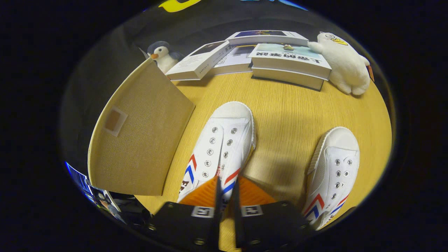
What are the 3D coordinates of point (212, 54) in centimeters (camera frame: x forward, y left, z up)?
(26.5, 4.4, 25.4)

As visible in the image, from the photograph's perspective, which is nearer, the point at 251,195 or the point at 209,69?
the point at 251,195

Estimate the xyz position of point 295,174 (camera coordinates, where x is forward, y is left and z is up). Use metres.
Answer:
(0.140, -0.103, -0.075)

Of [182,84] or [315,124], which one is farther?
[182,84]

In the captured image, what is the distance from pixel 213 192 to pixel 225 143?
0.069m

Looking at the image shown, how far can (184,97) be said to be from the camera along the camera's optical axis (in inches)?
9.24

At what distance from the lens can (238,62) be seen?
260 mm

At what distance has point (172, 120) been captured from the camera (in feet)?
0.711

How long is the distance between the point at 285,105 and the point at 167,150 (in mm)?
259

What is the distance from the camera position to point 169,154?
0.727 ft

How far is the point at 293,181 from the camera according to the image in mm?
135

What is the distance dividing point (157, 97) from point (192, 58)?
0.251 m

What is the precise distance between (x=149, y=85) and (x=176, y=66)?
25.1 centimetres

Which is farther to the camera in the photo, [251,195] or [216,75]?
[216,75]

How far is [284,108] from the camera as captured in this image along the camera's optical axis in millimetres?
195

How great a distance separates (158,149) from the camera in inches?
7.59

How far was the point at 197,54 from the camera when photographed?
0.328 metres

